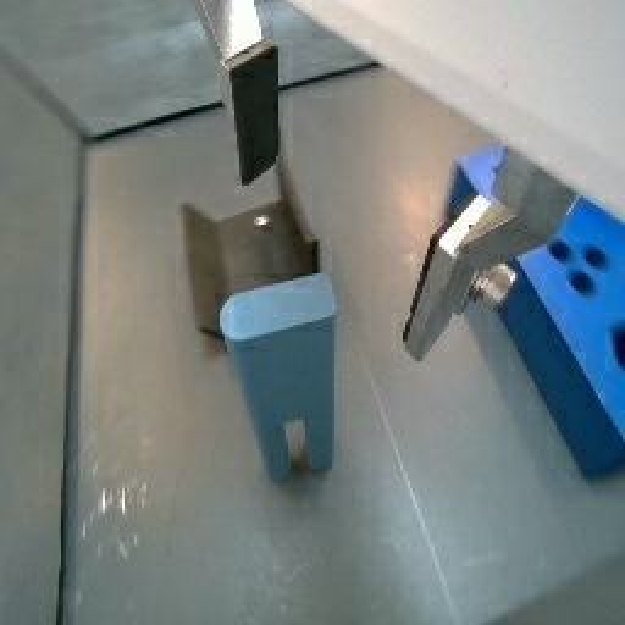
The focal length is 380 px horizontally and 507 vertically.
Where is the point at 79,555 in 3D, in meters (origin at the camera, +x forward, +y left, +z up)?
(0.273, 0.163, -0.130)

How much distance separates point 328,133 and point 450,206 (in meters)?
0.17

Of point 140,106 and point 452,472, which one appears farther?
point 140,106

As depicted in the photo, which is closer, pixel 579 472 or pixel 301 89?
pixel 579 472

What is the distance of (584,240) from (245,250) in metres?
0.30

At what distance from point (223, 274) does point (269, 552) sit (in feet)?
0.63

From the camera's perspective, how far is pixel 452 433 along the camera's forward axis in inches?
11.79

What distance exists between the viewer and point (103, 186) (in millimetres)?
451

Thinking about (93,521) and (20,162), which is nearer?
(93,521)

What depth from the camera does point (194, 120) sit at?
1.645ft

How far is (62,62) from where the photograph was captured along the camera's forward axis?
0.47 metres

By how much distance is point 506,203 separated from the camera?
0.09m

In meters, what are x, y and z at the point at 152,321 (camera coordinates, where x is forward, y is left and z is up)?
(0.362, 0.145, -0.004)

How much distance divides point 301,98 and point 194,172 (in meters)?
0.17

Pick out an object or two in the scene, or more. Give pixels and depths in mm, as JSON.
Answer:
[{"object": "pale grey-blue square-sided peg", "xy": [284, 367], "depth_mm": 190}]

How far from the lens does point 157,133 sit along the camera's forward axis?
0.49 meters

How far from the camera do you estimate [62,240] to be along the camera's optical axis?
0.39 meters

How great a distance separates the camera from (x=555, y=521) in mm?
267
